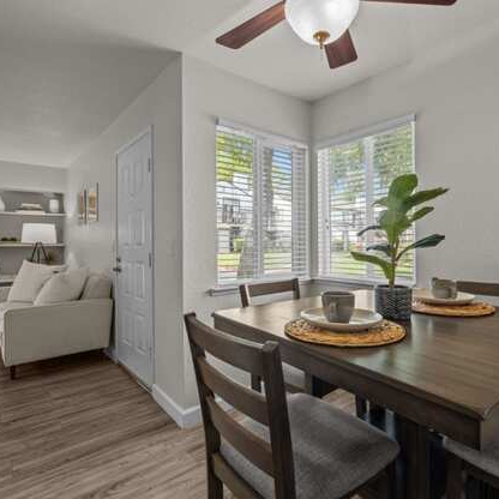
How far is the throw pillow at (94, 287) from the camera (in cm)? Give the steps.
Endpoints: (84, 285), (112, 285)
Physical size ≈ 28.2 cm
Apparent size = 112 - 84 = 28 px
Focal length ≈ 330 px
Depth = focal length · physical size / apparent size = 330 · 28.2 / 28 = 332.4 cm
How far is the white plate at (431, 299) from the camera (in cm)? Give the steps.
Endpoints: (413, 295), (474, 300)
Physical size ≈ 28.3 cm
Apparent size = √((474 - 413)² + (300 - 295)²) = 61 px
Depth = focal length · physical size / apparent size = 330 · 28.3 / 61 = 153.1 cm
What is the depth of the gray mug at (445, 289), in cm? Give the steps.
Endpoints: (431, 287), (457, 287)
Physical size ≈ 12.1 cm
Apparent size = 457 - 431 = 26 px
Depth = focal length · physical size / apparent size = 330 · 12.1 / 26 = 153.6 cm
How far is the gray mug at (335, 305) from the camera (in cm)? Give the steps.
Endpoints: (322, 307), (354, 307)
Physical size ≈ 11.2 cm
Apparent size = 354 - 322 = 32 px
Depth = focal length · physical size / apparent size = 330 · 11.2 / 32 = 115.5 cm
